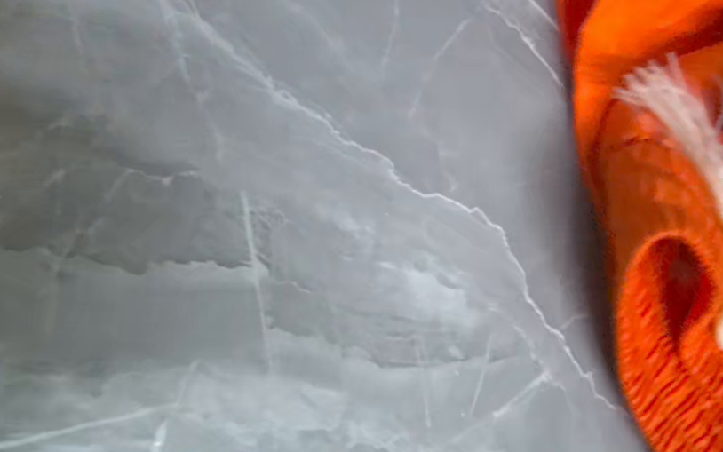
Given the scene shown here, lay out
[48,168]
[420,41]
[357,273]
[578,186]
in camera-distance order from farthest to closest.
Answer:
[578,186] > [420,41] > [357,273] > [48,168]

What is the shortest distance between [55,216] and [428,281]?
0.403 ft

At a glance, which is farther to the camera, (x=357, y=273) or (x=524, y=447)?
(x=524, y=447)

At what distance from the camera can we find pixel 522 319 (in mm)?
232

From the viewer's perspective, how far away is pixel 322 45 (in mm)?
201

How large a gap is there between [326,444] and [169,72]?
11.6cm

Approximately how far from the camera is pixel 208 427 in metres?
0.166

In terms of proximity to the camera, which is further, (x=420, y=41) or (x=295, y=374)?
(x=420, y=41)

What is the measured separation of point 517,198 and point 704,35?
0.112 metres

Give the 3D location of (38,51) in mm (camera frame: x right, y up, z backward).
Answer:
(-91, 46, -152)

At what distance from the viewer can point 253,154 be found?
0.601 ft

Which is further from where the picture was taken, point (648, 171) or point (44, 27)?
point (648, 171)

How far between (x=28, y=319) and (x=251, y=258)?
0.064m

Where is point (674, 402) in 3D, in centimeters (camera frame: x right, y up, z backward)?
(10.9, -5.8, -24.2)

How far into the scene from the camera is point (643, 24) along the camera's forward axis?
260 mm

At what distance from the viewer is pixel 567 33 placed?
10.31 inches

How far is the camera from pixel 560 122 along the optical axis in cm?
25.5

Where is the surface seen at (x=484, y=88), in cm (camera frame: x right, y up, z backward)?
(4.4, 5.0, -23.7)

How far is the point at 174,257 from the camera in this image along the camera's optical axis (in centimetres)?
16.6

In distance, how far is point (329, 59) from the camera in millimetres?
202

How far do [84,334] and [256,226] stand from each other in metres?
0.058

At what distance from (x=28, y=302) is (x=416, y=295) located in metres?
0.122

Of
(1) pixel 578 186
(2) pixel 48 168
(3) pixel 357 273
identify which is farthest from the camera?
(1) pixel 578 186
